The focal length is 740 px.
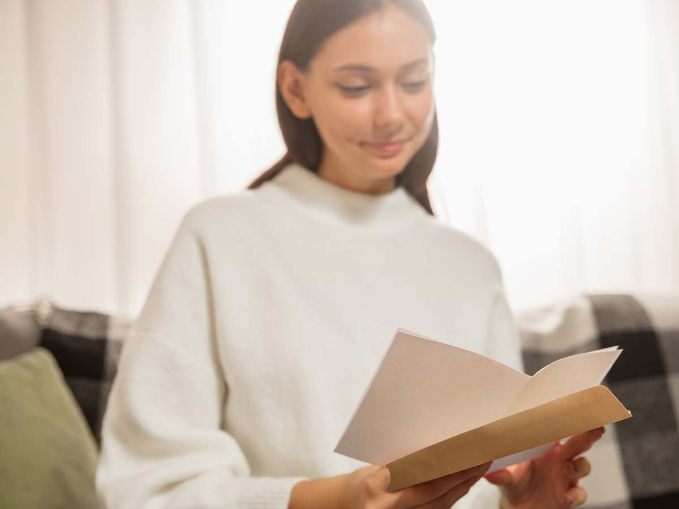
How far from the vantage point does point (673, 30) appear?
6.41ft

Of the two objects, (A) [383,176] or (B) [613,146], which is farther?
(B) [613,146]

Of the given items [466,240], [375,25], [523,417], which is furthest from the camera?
[466,240]

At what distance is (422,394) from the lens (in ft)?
2.42

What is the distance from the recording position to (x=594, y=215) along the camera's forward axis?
6.24ft

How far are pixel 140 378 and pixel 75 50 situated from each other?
3.71ft

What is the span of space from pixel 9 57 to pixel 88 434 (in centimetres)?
100

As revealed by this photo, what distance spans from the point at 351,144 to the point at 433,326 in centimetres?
32

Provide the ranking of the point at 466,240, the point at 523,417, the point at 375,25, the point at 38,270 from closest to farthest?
the point at 523,417
the point at 375,25
the point at 466,240
the point at 38,270

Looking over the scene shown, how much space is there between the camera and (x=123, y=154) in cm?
180

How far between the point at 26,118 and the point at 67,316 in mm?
586

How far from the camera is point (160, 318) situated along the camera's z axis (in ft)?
3.45

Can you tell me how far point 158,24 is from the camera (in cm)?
185

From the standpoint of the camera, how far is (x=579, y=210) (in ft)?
6.17

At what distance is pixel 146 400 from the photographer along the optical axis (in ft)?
3.30

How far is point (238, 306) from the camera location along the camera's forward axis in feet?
3.58

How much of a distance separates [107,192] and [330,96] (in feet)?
3.12

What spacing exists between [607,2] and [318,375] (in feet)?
4.63

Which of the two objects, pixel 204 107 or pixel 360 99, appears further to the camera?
pixel 204 107

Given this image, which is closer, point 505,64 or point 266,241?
point 266,241

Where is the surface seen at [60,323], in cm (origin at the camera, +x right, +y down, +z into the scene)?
(-56, 14, 150)

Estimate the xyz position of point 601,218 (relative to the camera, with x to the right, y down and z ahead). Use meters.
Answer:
(0.67, -0.09, 1.90)

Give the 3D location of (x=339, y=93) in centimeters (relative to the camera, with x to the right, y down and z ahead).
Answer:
(0, -23, 104)
